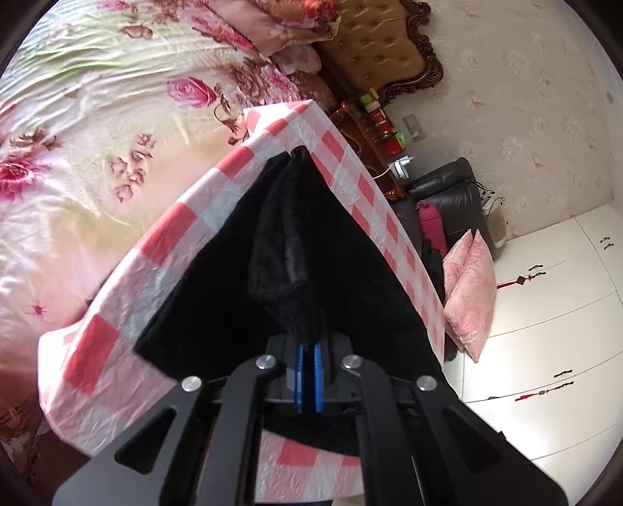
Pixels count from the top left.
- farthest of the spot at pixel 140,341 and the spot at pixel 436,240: The spot at pixel 436,240.
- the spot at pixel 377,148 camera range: 1.069 m.
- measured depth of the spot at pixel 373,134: 1.096 m.
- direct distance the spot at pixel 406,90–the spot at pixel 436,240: 0.915 m.
